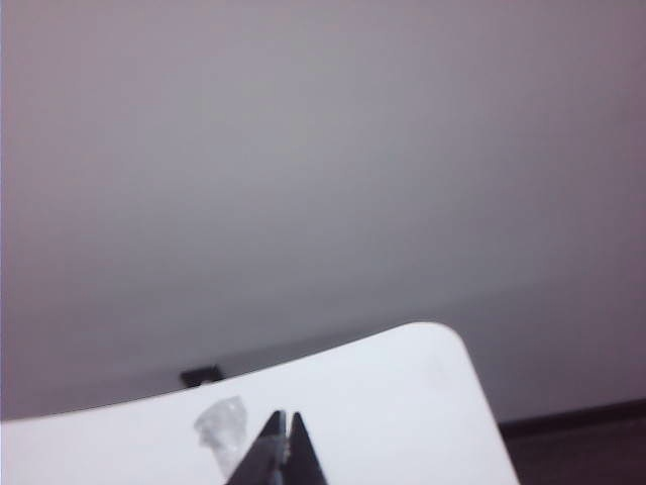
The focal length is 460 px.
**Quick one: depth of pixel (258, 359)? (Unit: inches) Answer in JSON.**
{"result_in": 37.9}

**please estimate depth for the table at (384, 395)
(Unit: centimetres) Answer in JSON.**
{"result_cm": 45.4}

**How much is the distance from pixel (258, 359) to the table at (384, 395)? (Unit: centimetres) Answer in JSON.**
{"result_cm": 55.4}

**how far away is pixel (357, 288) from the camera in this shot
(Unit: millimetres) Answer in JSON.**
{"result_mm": 869}

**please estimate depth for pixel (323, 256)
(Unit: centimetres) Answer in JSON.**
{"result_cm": 82.7}

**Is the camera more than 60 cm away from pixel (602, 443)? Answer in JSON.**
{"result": true}

